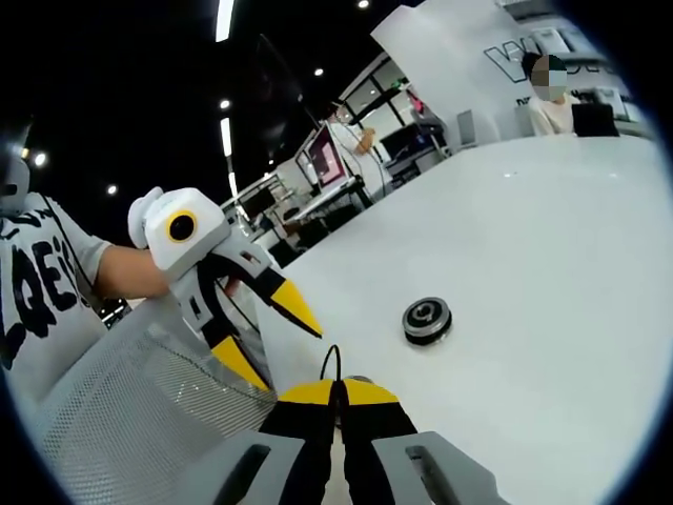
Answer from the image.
The range offset of pixel (x=221, y=118) beyond pixel (x=478, y=125) is 63.8 centimeters.
Pixel (x=504, y=364) sits 10.9 centimeters from the camera.
Taking depth into account, pixel (x=400, y=189) and pixel (x=431, y=334) are 70.0 centimeters apart.
Between pixel (x=359, y=285) and pixel (x=422, y=139), the one that lies farther from the camera is pixel (x=422, y=139).
Along the optical axis, pixel (x=400, y=189) is offset behind pixel (x=431, y=334) by 59.7 centimeters.
